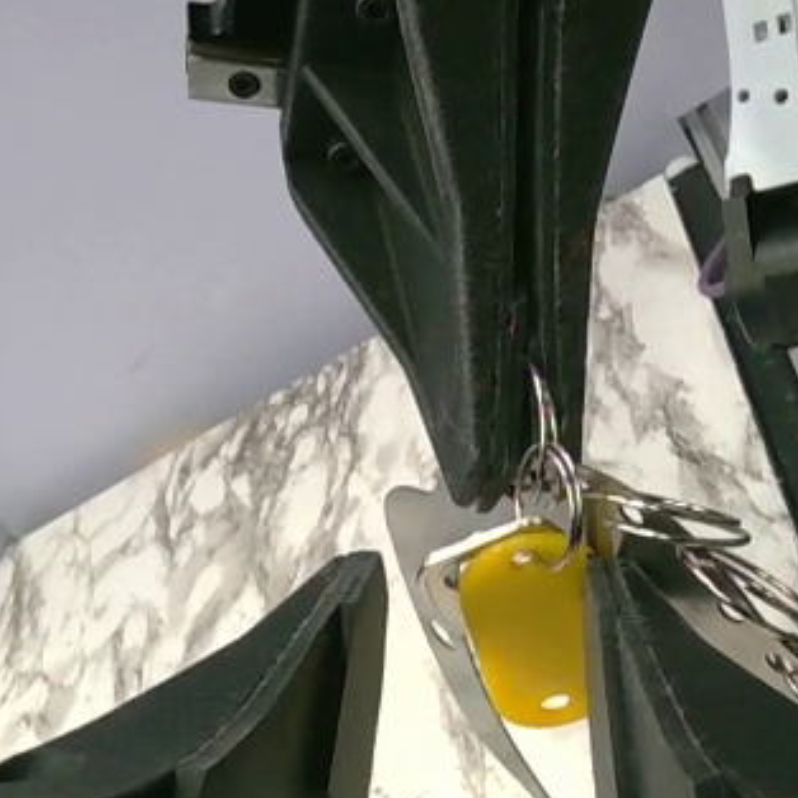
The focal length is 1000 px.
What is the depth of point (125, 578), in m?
0.810
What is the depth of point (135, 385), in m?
0.855
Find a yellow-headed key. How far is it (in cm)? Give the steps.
Pixel: (527, 636)
Opposite edges: (523, 527), (523, 725)
Size in the image = 725 - 527 = 198 px
Physical size: about 3.1 cm
Depth = focal length * physical size / size in the image = 1000 * 3.1 / 198 = 15.7 cm
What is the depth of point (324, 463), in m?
0.750
